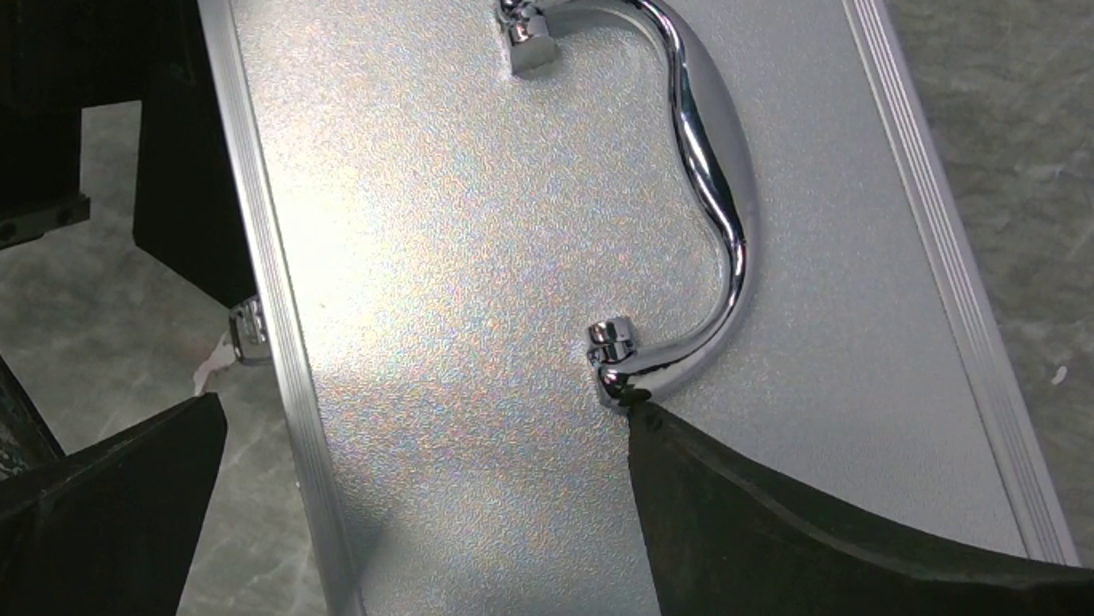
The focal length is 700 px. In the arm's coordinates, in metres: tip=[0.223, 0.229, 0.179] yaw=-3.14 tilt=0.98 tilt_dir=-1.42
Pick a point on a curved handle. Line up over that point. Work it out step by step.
Curved handle: pixel (643, 373)
Where the gripper would land: (434, 414)
Error right in the image ≈ 0.047 m
Error up in the image ≈ 0.010 m
Image right, in the arm's axes = (cos(yaw), sin(yaw)) = (cos(-3.14), sin(-3.14)) = (-1.000, -0.002)
Image up, in the arm's axes = (-sin(yaw), cos(yaw)) = (0.002, -1.000)
Move = error right × image right + error up × image up = 0.047 × (-1.000, -0.002) + 0.010 × (0.002, -1.000) = (-0.047, -0.010) m
New position = tip + move = (0.223, 0.229) + (-0.047, -0.010) = (0.176, 0.219) m
Distance to move = √((-0.047)² + (-0.010)²) = 0.048 m
Already lined up (within 0.02 m)? 0.048 ≥ 0.02, so no
